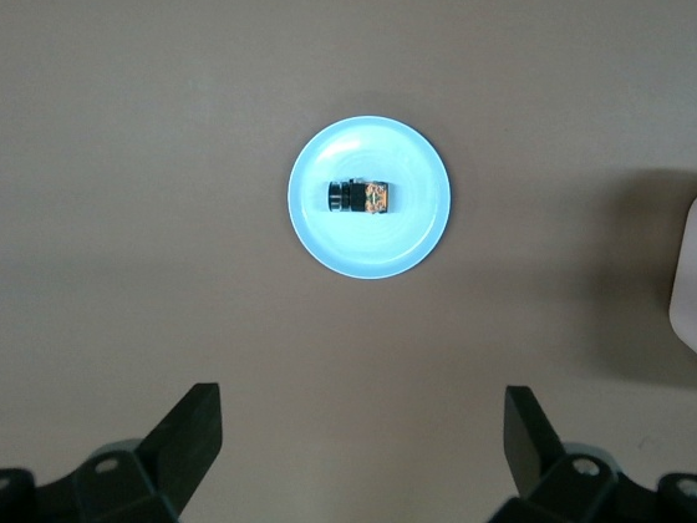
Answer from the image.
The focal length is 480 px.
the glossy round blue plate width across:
18.5 cm
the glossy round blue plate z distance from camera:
55.2 cm
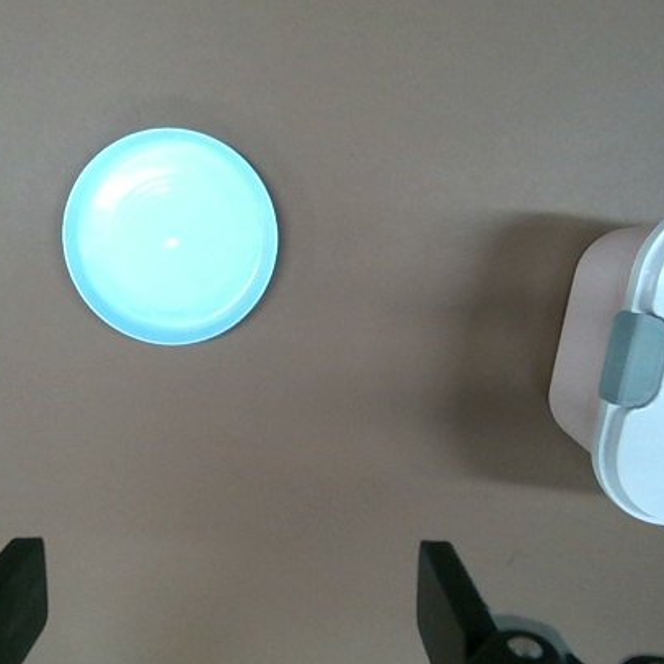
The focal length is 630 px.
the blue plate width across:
18.6 cm
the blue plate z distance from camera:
55.4 cm
